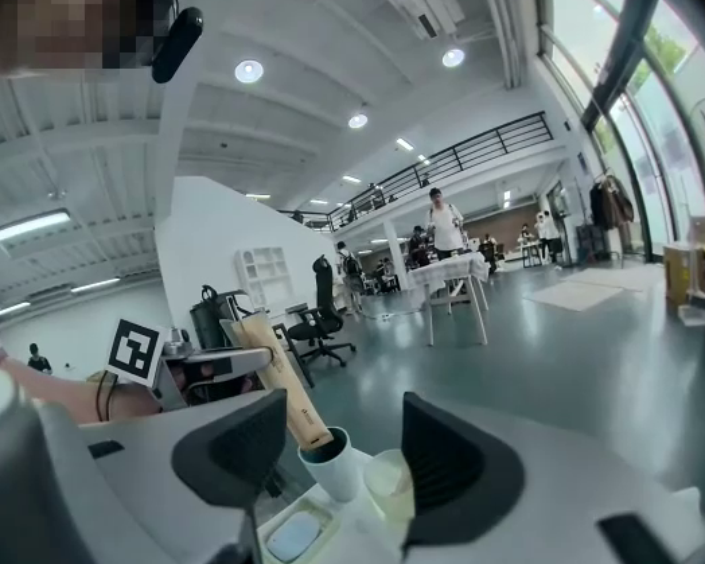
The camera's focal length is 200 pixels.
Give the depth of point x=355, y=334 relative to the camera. About 2.94 m.
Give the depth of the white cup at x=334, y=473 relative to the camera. About 0.21 m.
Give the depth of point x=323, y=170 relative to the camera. About 7.50 m.
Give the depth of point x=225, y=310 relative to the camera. About 2.16 m.
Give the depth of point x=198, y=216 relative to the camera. About 3.00 m.
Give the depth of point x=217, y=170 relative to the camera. About 5.99 m.
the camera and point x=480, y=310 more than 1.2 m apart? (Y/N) Y
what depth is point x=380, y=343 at 2.25 m.
